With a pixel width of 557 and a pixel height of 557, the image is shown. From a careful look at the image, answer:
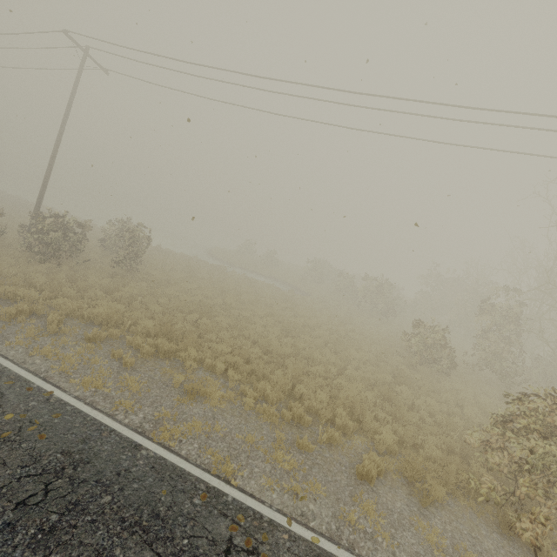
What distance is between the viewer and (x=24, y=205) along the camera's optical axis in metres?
29.6

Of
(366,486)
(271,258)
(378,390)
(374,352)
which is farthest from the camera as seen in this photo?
(271,258)

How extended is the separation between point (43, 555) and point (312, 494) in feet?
14.0

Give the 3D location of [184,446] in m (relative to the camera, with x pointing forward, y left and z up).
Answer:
(5.87, 1.97, -3.55)

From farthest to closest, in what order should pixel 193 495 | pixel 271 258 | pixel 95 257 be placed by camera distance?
pixel 271 258 → pixel 95 257 → pixel 193 495

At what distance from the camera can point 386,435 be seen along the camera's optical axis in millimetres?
7348

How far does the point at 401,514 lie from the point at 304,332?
360 inches

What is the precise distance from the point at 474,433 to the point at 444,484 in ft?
6.45

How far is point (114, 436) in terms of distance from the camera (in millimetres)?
5480

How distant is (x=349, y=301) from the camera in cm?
2723

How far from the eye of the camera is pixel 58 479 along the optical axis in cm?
438

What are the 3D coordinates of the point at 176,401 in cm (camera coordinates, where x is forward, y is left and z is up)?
(718, 263, -317)

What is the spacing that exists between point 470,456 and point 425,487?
318 centimetres

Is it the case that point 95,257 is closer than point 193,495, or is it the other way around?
point 193,495

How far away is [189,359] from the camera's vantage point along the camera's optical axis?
890 centimetres

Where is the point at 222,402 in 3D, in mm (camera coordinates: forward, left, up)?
(7516, 1515, -3347)

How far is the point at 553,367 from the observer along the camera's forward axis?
13570mm

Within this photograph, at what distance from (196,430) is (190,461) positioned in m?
0.94

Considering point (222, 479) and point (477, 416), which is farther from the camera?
point (477, 416)

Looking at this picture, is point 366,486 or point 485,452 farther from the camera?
point 485,452

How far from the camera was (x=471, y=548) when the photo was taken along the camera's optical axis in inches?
213
